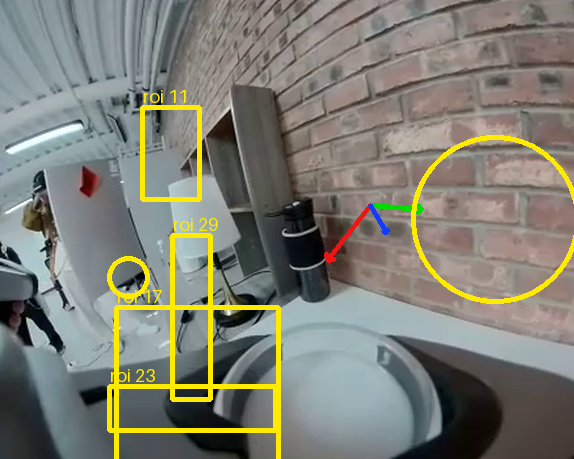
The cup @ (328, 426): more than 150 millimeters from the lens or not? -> Nope
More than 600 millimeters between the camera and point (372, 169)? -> Nope
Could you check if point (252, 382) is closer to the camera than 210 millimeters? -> Yep
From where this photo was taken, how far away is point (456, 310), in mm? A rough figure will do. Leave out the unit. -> 282
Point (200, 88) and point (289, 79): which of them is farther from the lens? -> point (200, 88)
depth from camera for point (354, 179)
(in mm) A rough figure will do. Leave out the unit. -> 407
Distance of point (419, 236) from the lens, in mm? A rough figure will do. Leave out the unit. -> 318
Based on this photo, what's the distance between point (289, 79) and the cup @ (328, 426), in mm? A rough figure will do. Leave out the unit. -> 634
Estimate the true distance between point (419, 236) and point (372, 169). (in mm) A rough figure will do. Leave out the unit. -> 160
